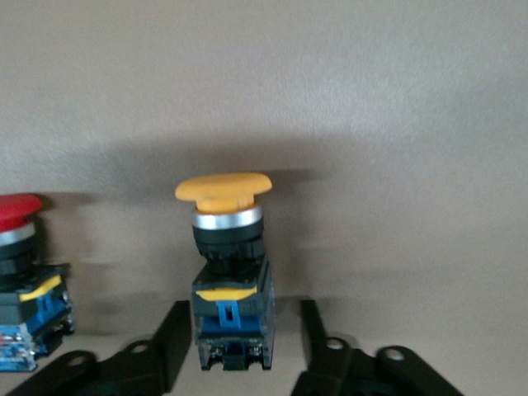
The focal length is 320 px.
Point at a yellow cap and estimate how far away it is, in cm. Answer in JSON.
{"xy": [228, 193], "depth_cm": 12.4}
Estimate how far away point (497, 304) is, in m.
0.151
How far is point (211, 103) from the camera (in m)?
0.142
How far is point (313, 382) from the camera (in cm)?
8.7
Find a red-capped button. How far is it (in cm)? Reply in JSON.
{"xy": [17, 206], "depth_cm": 14.0}
